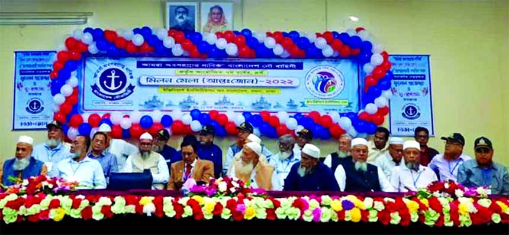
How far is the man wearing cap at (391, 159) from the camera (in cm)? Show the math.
Endpoints: (403, 139), (382, 171)
True size ≈ 33.8 cm
Size in the image = sqrt((403 - 382)^2 + (171 - 139)^2) = 38 px
Focal length ≈ 590 px
Distance from the camera = focal length * true size / size in the image = 590 * 33.8 / 38 = 524.8 cm
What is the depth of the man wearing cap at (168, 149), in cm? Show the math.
Endpoints: (156, 132), (179, 160)
True size ≈ 35.4 cm
Size in the image = sqrt((179 - 156)^2 + (160 - 132)^2) = 36 px
Distance from the camera = focal length * true size / size in the image = 590 * 35.4 / 36 = 580.2 cm
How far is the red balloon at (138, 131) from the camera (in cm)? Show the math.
Endpoints: (131, 136), (141, 127)
True size ≈ 14.9 cm
Size in the image = sqrt((141 - 131)^2 + (136 - 127)^2) = 13 px
Distance from the camera = focal length * true size / size in the image = 590 * 14.9 / 13 = 676.2 cm
